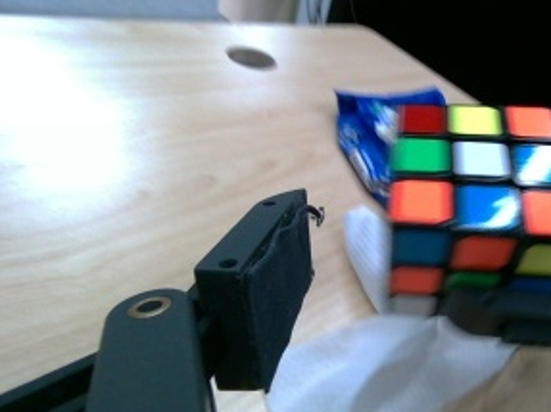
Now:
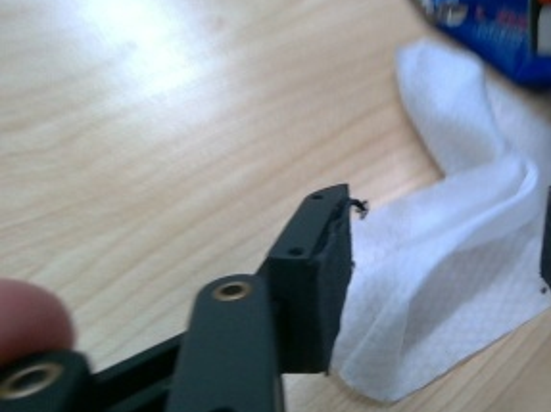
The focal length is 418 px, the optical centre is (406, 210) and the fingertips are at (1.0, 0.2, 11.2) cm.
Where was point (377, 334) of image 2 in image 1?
out of view
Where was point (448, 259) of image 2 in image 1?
[379, 368]
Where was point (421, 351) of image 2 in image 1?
out of view
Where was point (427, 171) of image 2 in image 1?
[364, 305]
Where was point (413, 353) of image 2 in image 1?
out of view
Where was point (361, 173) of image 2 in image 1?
[317, 305]
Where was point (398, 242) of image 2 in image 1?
[344, 356]
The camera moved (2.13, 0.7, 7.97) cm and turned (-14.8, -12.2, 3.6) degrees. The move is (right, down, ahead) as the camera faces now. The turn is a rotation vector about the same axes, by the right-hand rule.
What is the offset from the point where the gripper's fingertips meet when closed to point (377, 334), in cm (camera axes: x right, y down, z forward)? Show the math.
In image 1: out of view, so can't triangulate
Estimated depth: about 13.3 cm
Right of the camera = (x - centre x) * depth / focal length = (377 - 406) * 13.3 / 418 = -0.9 cm
Down from the camera = (y - centre y) * depth / focal length = (334 - 210) * 13.3 / 418 = 3.9 cm
Offset = (right, down, depth) - fingertips = (-0.9, 3.9, 13.3) - (1.0, 0.2, 11.2) = (-1.9, 3.7, 2.1) cm
Would the fingertips close on that exact spot? no
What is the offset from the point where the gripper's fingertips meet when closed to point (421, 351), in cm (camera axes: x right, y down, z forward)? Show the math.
In image 1: out of view, so can't triangulate
Estimated depth: about 13.2 cm
Right of the camera = (x - centre x) * depth / focal length = (421 - 406) * 13.2 / 418 = 0.5 cm
Down from the camera = (y - centre y) * depth / focal length = (351 - 210) * 13.2 / 418 = 4.5 cm
Offset = (right, down, depth) - fingertips = (0.5, 4.5, 13.2) - (1.0, 0.2, 11.2) = (-0.5, 4.3, 2.0) cm
Would the fingertips close on that exact spot? no
